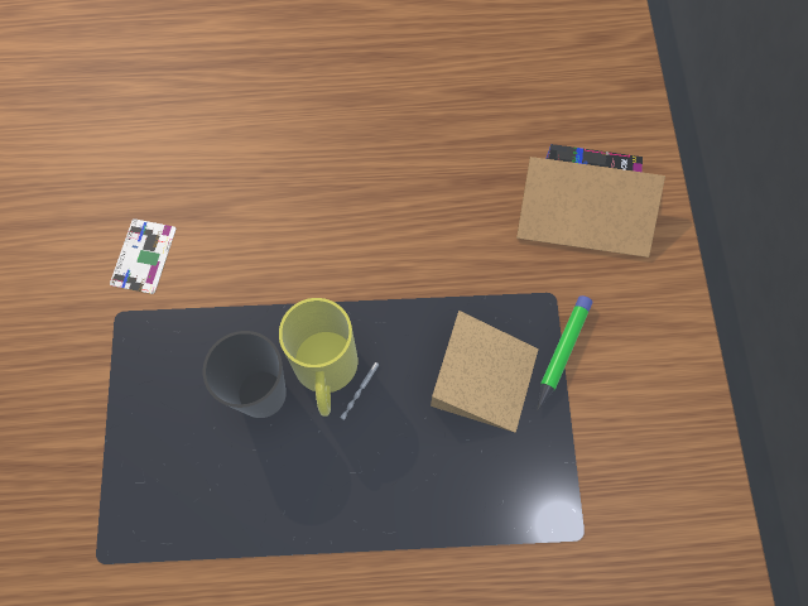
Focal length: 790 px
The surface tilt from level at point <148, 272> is 0°.
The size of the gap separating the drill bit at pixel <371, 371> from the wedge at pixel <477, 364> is 67 millimetres.
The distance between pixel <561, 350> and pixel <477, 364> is 96 millimetres.
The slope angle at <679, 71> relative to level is 90°.
